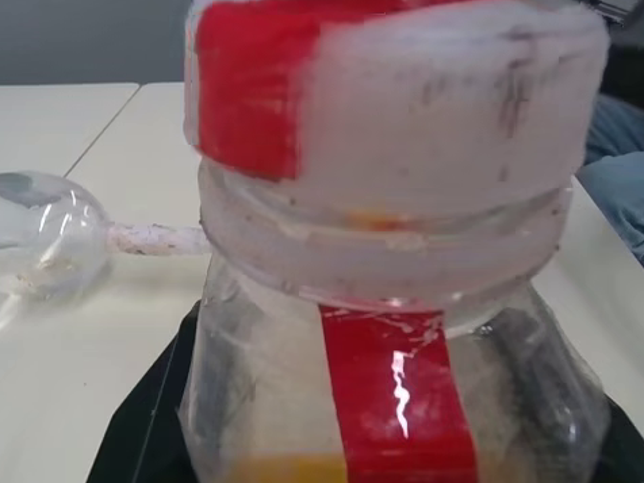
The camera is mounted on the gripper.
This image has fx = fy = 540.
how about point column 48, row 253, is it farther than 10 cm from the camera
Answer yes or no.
yes
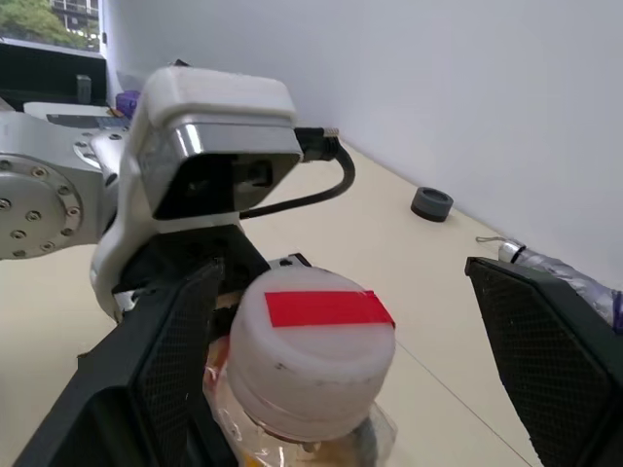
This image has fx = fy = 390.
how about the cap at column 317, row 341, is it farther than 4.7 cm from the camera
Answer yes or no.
yes
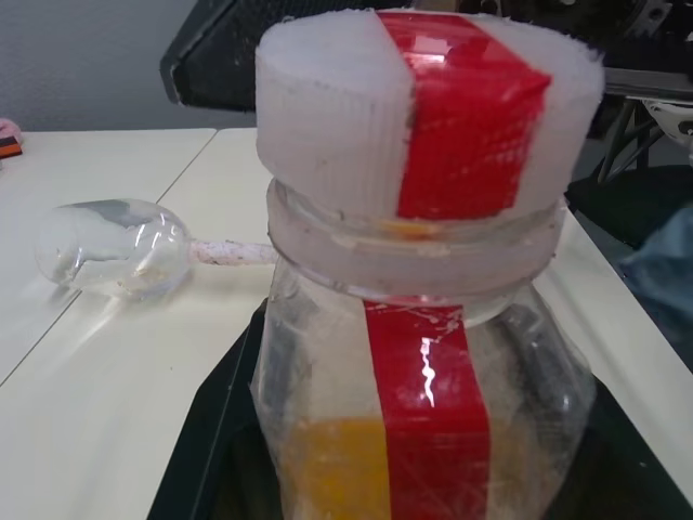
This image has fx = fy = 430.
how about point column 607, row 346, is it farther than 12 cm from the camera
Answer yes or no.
yes
